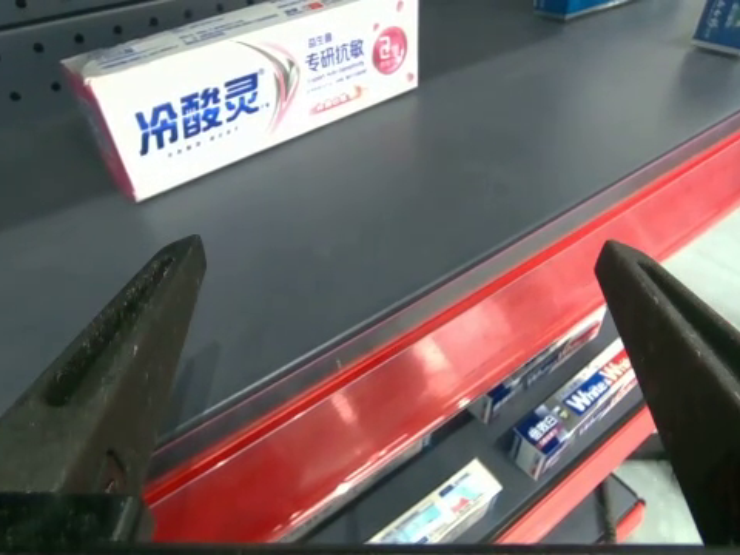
At what distance from the camera does the spot at (256,420) appear?
[A] 29 centimetres [B] 16 centimetres
B
how far apart the spot at (571,287) and the spot at (105,437)
[A] 36 centimetres [B] 66 centimetres [C] 20 centimetres
C
Has the spot at (105,437) got more than 10 centimetres of space between it and the camera?
[A] Yes [B] No
B
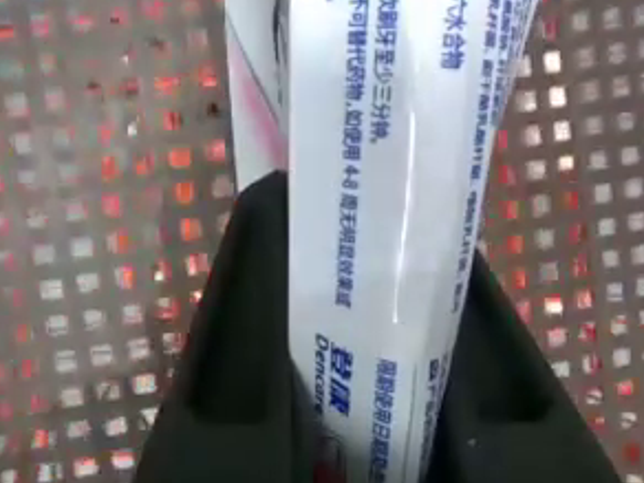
At what distance from the camera does the spot at (115,82) appear?
[A] 45 centimetres [B] 97 centimetres [C] 206 centimetres [D] 21 centimetres
D
how far apart the spot at (115,82) and the spot at (159,18)
[A] 5 centimetres [B] 10 centimetres [C] 2 centimetres [D] 1 centimetre
C
Has the spot at (627,58) got more than 10 centimetres of space between it and the camera?
[A] No [B] Yes
B
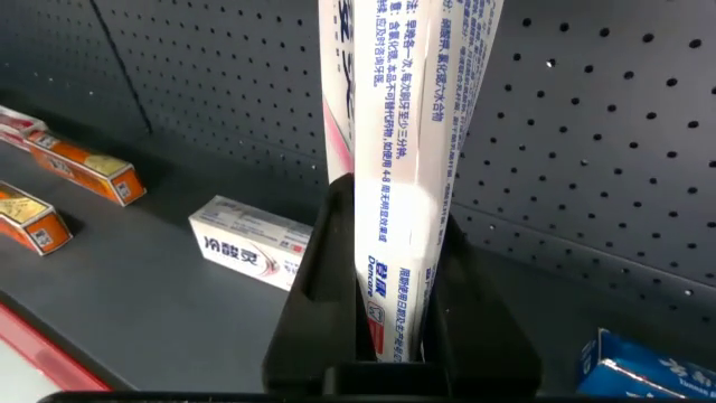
At what distance from the camera does the spot at (239,317) appear?
[A] 37 centimetres [B] 77 centimetres
A
how far apart the spot at (239,317) and the spot at (165,53)
[A] 36 centimetres [B] 17 centimetres
A
Has the spot at (165,53) got more than 30 centimetres of space between it and the camera?
[A] No [B] Yes
B
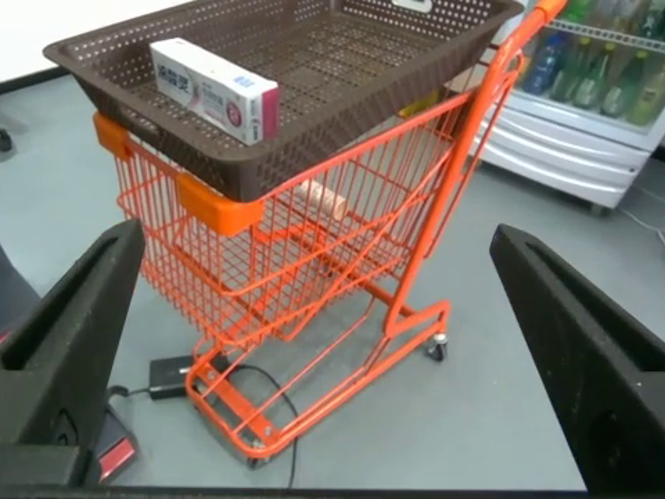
At what distance from the camera does the spot at (459,318) appear?
[A] 139 centimetres [B] 70 centimetres
A
how far apart the spot at (326,437) and the spot at (661,311)
[A] 54 centimetres [B] 514 centimetres [C] 115 centimetres [D] 243 centimetres
C
Has the spot at (161,341) got more than 250 centimetres of space between it and the camera?
[A] Yes [B] No
B
